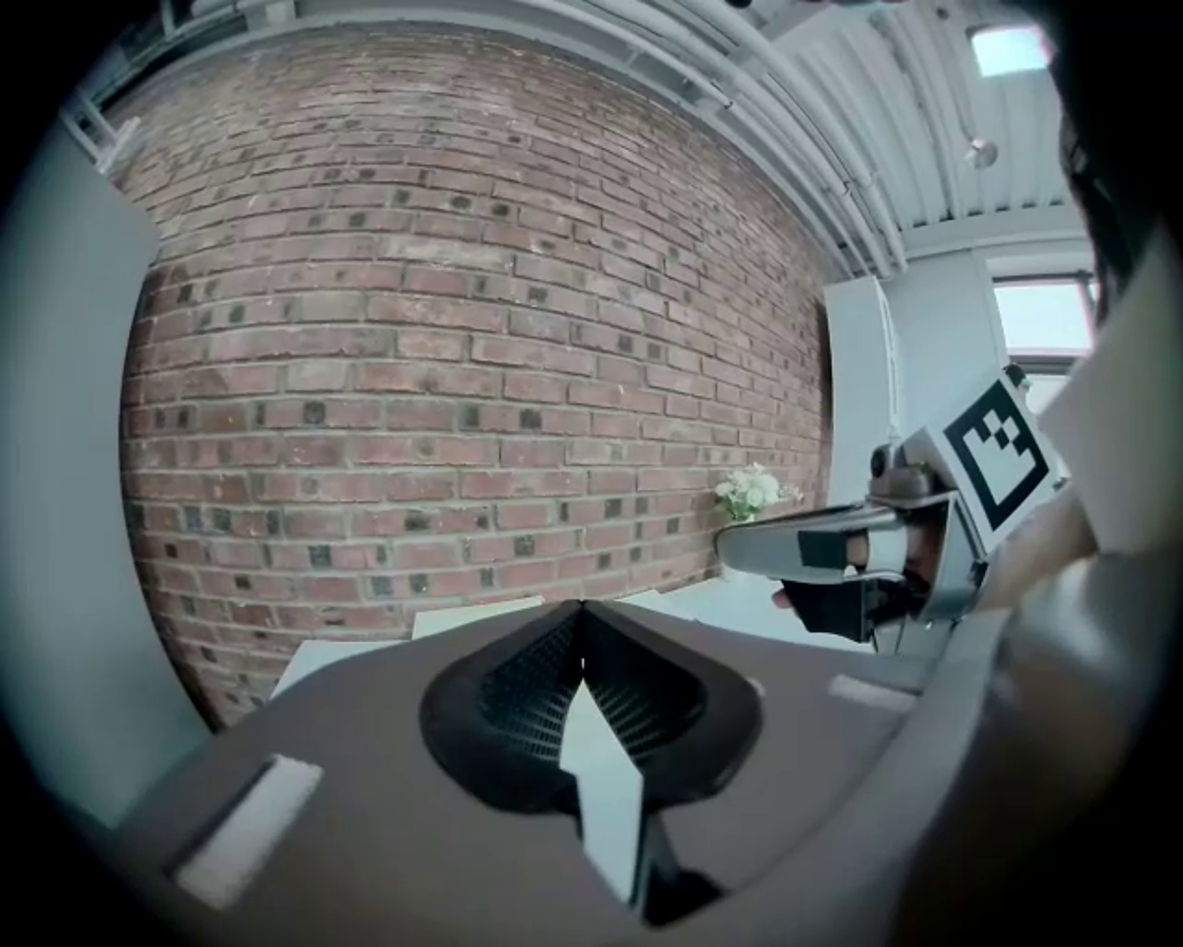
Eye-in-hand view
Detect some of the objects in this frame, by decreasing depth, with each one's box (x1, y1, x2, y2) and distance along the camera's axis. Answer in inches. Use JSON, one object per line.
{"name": "white strip", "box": [616, 590, 693, 621], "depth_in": 24.5}
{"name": "white flower bouquet", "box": [715, 464, 802, 522], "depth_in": 24.2}
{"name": "white strip", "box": [412, 596, 543, 640], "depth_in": 16.1}

